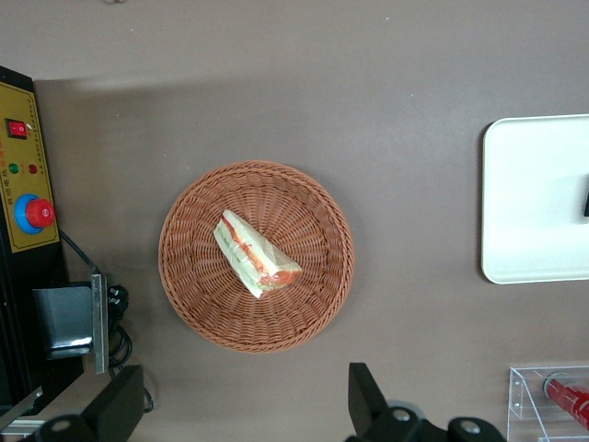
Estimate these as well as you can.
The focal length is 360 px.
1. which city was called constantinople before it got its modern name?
istanbul
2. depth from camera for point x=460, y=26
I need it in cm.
53.9 centimeters from the camera.
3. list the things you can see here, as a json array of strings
["sandwich", "round woven basket", "white tray", "red can", "clear plastic holder", "control box with a red button", "black cable", "black gripper fingers"]
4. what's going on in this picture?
a robot gripper is over a grey surface with a sandwich wedge in a round wicker basket, a white tray and a red can off to the right, and a yellow and black control box on the left.
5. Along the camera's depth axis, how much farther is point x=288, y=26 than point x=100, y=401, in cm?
Approximately 42.9 centimeters.
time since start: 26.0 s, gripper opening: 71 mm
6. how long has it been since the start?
it's been 26.0 s since the start.
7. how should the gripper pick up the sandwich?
grip it gently across its narrow side so the filling doesn't get squashed.
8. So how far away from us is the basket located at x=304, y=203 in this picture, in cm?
Roughly 55.6 centimeters.
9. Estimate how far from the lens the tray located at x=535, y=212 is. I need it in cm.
I'd estimate 57.3 centimeters.
